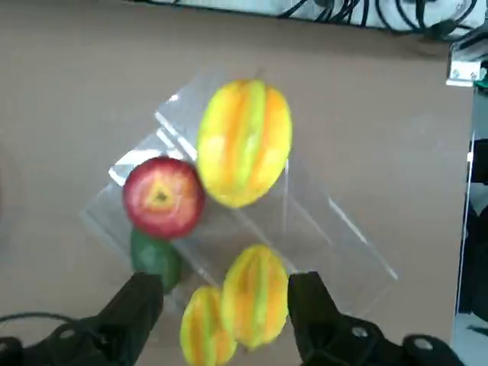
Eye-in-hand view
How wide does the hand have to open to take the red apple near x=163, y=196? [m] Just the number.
0.074
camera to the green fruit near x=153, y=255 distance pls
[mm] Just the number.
337
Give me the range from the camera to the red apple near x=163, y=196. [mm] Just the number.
263
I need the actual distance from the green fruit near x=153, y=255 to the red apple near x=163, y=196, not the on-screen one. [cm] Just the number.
10.8
